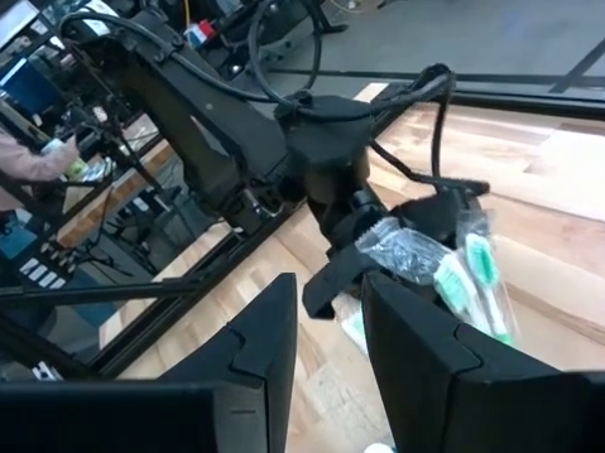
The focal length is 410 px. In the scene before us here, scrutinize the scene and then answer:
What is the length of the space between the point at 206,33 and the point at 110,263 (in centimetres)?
313.9

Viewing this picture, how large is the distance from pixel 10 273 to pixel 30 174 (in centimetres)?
39.3

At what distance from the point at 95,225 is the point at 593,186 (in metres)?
1.560

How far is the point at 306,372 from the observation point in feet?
1.487

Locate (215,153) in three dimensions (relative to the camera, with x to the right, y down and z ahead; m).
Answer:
(-0.123, -0.104, 0.577)

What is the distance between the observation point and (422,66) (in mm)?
2735

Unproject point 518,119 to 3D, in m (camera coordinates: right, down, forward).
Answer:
(0.287, -0.143, 0.544)

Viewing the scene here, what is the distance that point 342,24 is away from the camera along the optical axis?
14.557 feet

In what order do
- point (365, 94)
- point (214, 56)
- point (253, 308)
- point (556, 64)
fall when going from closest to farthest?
point (253, 308)
point (365, 94)
point (556, 64)
point (214, 56)

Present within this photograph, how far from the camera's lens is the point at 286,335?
0.249ft

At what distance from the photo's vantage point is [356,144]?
282 millimetres

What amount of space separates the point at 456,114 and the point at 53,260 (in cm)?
159.2

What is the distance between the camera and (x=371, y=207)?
328 mm

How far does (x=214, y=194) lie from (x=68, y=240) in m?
1.195

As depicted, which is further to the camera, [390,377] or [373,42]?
[373,42]

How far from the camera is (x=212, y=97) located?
1.232ft

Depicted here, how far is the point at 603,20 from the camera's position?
200.2 centimetres

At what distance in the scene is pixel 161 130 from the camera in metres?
0.526

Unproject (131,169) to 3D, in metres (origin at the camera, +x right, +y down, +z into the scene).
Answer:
(-0.642, -0.214, 1.530)

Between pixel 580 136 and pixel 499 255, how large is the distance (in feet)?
0.592

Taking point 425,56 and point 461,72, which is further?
point 425,56

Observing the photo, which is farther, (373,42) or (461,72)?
(373,42)

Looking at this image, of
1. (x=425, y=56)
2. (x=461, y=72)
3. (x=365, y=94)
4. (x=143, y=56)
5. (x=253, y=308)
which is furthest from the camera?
(x=425, y=56)
